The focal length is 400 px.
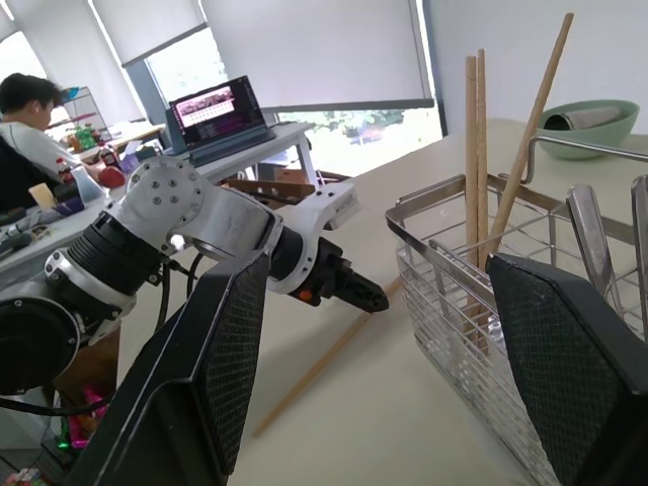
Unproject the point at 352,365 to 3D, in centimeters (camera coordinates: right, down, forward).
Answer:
(3.2, 11.5, 37.4)

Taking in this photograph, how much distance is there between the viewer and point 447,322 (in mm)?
287

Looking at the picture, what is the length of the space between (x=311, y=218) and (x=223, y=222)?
8.1cm

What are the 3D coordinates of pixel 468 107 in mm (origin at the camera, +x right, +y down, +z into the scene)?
(112, -101, 299)

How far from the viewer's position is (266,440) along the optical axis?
33.0 cm

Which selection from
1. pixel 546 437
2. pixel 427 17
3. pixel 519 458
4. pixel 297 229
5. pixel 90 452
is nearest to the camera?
pixel 90 452

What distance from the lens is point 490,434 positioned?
0.914 feet

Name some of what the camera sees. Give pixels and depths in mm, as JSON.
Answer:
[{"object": "metal spoon", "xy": [591, 235], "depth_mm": 169}]

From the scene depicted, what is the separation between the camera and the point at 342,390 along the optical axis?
352 millimetres

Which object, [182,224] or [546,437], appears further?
[182,224]

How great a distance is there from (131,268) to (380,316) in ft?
0.80

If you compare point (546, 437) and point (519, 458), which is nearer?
point (546, 437)

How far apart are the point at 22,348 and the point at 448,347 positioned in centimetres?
29.9

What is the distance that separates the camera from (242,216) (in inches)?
12.49

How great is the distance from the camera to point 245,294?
0.266 ft

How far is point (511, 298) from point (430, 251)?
16.6 cm

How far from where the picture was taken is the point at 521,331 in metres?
0.08

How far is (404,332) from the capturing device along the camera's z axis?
1.279 feet
